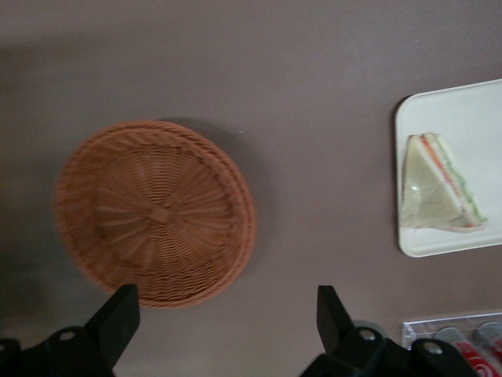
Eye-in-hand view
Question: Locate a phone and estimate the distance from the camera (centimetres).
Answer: I don't see a phone.

Question: At which pixel can you see any basket, and how far away, in centimetres?
Answer: (153, 212), 47.8 cm

